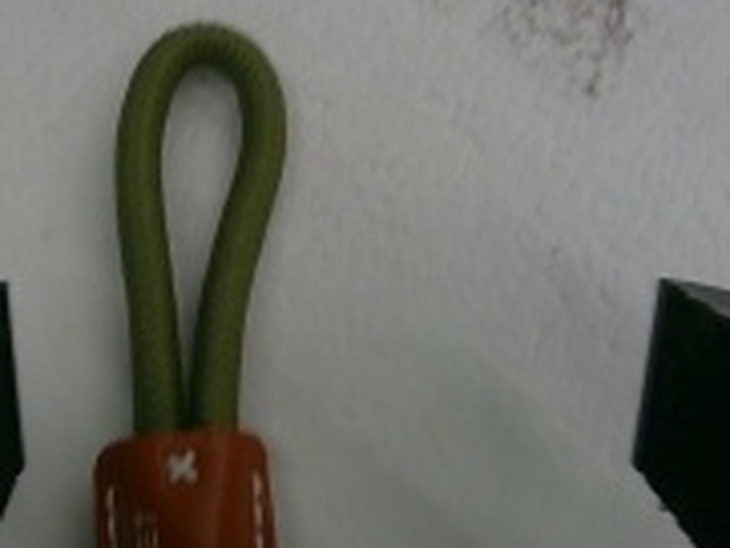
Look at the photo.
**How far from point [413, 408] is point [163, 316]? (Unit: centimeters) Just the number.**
3.8

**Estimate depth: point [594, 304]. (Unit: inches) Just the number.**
5.4

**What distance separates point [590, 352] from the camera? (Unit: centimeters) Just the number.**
13.3

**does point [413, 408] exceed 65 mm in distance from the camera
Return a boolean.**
True

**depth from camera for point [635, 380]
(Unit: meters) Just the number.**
0.132

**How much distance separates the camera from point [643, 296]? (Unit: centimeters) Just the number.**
13.7

